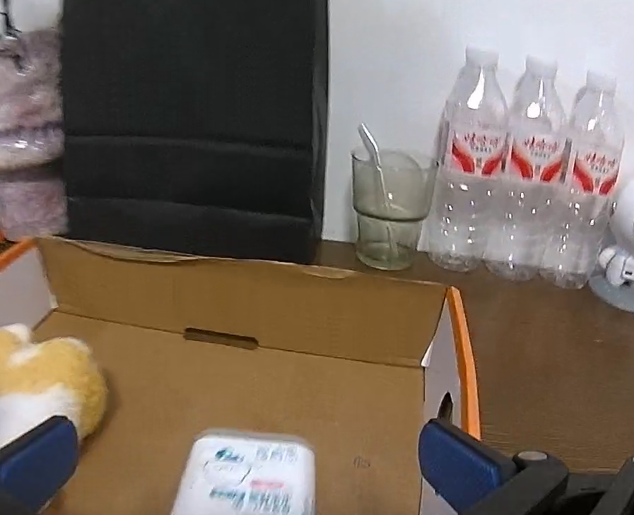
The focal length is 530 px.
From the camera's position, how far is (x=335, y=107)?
54.1 centimetres

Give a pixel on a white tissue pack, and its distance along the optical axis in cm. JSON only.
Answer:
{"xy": [246, 488], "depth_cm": 21.8}

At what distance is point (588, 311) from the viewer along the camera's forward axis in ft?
1.577

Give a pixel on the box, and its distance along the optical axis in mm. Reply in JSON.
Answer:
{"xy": [319, 388], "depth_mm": 352}

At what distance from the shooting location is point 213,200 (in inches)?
18.79

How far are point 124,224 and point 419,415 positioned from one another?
1.108 feet

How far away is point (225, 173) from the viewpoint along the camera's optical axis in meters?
0.465

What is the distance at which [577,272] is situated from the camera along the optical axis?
0.521 m

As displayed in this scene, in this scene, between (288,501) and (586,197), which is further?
(586,197)

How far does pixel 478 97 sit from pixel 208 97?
0.251 m

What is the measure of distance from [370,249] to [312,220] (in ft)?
0.277

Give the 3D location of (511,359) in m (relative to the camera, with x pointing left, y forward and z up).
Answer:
(-0.159, 0.401, -0.079)

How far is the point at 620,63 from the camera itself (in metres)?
0.463

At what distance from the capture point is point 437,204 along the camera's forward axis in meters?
0.518

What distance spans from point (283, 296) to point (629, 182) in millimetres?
389

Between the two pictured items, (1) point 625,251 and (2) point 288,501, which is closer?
(2) point 288,501

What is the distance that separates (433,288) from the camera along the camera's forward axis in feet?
1.148

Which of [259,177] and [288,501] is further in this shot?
[259,177]

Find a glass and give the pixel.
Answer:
(391, 209)

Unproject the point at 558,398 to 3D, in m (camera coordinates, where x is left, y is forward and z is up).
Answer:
(-0.186, 0.359, -0.102)
